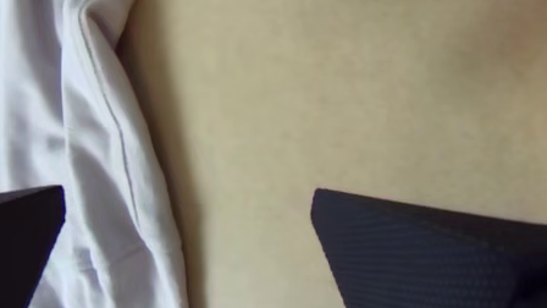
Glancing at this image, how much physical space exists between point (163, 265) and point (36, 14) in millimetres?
159

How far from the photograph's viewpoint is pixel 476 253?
0.058m

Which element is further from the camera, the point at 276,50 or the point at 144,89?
the point at 144,89

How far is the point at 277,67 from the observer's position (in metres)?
0.171

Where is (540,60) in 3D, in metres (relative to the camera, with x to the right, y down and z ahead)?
(0.106, -0.031, 0.137)

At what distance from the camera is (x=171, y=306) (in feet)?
0.645

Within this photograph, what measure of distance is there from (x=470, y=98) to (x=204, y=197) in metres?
0.121

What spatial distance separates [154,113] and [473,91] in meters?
0.141

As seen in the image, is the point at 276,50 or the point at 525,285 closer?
the point at 525,285

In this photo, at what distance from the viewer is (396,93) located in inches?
6.19

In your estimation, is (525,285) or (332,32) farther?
(332,32)

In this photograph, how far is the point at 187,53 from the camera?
0.184 metres

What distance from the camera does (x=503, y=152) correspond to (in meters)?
0.145

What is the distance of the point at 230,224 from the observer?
7.27 inches

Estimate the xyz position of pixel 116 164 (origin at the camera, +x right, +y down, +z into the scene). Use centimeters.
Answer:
(-7.5, 0.6, 19.2)

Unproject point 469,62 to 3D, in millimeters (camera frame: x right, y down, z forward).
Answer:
(77, -31, 147)

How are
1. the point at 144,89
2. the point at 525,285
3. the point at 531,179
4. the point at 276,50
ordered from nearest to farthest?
the point at 525,285 → the point at 531,179 → the point at 276,50 → the point at 144,89

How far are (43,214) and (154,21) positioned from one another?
0.128m

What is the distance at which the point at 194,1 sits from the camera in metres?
0.181

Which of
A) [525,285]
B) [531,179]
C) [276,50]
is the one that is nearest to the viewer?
[525,285]

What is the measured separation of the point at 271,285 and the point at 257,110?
7.7 centimetres

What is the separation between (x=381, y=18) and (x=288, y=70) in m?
0.044

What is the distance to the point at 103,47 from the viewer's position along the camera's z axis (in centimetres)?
17.7
